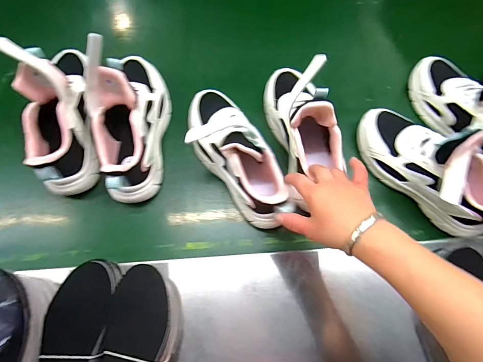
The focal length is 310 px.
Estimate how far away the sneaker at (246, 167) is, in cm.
45.7
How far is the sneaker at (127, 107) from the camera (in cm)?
44.3
